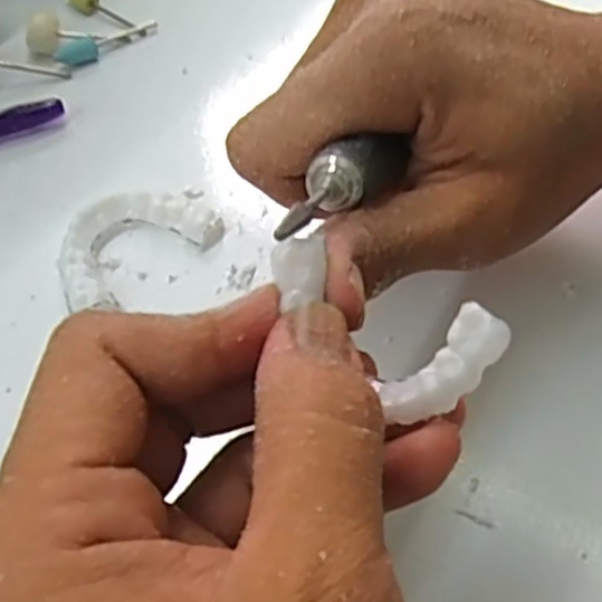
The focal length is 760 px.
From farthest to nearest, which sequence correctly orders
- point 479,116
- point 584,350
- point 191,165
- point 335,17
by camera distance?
point 191,165 > point 584,350 > point 335,17 > point 479,116

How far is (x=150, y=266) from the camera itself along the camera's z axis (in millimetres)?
273

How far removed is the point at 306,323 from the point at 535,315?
4.76 inches

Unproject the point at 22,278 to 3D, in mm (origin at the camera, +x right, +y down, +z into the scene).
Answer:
(-98, -8, 272)

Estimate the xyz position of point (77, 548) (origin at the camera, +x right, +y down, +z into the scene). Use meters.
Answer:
(-0.038, 0.042, 0.130)

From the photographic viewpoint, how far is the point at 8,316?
10.28 inches

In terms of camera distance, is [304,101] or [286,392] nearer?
[286,392]

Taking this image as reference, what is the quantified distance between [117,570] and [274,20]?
0.295m

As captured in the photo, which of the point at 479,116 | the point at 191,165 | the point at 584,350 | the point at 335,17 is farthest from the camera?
the point at 191,165

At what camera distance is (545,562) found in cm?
20.6

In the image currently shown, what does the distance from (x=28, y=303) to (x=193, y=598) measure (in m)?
0.164

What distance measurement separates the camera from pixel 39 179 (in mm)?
301

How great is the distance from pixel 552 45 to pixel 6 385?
192mm

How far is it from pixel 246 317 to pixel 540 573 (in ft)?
0.369

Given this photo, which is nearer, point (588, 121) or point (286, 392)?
point (286, 392)

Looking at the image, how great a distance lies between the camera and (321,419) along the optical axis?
137 mm

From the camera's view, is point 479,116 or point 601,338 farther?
point 601,338

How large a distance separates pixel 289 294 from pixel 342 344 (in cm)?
1.8

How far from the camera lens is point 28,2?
37.0 cm

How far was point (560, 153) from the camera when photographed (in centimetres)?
20.2

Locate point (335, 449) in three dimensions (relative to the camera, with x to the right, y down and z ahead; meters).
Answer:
(0.006, 0.027, 0.135)

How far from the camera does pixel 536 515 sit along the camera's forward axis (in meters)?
0.214

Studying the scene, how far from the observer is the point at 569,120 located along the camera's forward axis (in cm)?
20.0
